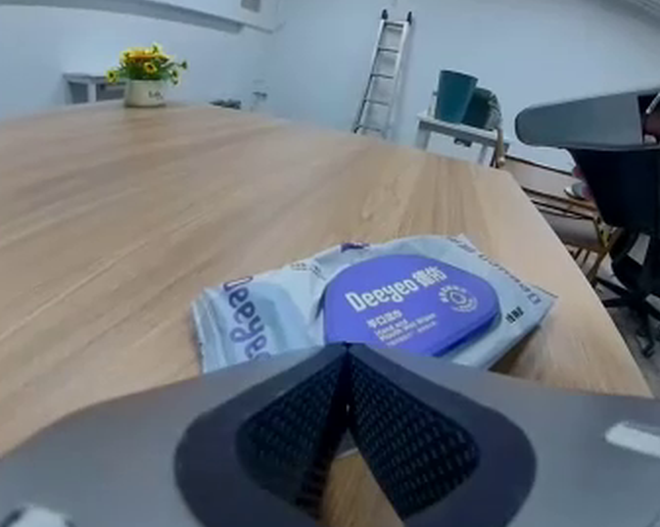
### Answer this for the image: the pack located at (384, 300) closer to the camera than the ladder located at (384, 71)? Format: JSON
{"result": true}

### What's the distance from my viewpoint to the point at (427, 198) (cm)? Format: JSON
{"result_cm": 37.7}

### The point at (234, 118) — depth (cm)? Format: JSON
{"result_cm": 67.9}

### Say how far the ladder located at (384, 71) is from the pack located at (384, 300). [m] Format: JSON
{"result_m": 4.040}

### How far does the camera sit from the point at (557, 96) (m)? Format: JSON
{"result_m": 2.660}

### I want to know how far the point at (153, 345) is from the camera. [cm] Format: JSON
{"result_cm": 14.3}

